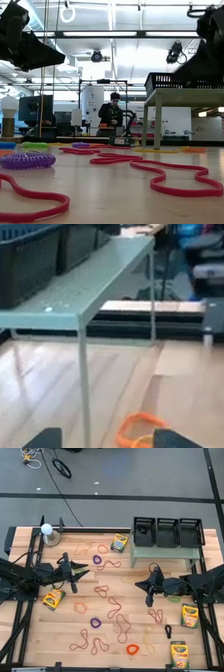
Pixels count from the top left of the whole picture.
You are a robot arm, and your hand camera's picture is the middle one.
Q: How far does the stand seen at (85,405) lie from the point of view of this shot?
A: 36.6 centimetres
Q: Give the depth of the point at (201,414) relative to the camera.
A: 48.4 centimetres
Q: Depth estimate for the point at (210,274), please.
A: 39.7 centimetres
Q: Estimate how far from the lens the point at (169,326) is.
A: 68.3 centimetres
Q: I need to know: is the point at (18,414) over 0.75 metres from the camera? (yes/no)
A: no
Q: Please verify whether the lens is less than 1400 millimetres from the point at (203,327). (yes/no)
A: yes
